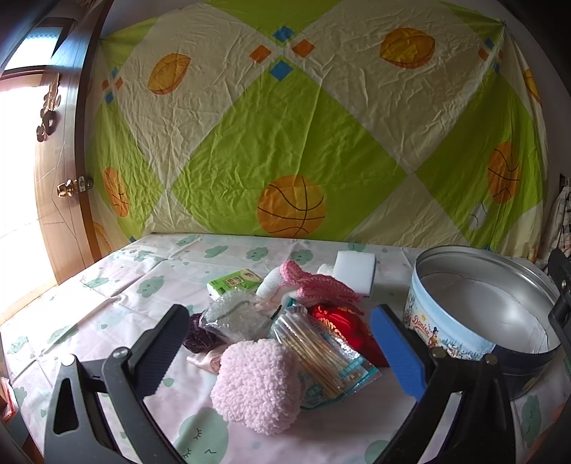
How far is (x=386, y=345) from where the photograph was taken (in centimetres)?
8.5

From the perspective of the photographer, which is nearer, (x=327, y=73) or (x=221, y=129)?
(x=327, y=73)

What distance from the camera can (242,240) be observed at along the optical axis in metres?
0.51

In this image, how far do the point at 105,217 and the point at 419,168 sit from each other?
3.228 ft

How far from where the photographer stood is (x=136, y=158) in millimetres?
480

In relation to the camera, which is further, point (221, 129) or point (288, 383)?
point (221, 129)

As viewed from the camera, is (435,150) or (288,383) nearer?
(288,383)

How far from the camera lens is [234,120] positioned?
15.66 inches

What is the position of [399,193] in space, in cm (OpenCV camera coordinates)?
(25.2, -10.6, 39.9)

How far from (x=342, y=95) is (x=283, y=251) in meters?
0.34

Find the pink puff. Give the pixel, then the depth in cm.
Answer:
[255,385], 12.6 cm

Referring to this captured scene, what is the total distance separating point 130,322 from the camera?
0.24m

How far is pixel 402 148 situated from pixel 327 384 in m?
0.42

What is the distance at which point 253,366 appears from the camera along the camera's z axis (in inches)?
5.43

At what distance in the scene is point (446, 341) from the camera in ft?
0.46

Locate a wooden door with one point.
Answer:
(67, 171)

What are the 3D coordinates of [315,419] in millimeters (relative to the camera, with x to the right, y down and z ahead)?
(30, 142, 133)

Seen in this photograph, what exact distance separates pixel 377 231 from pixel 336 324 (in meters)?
0.34

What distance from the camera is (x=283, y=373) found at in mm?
128
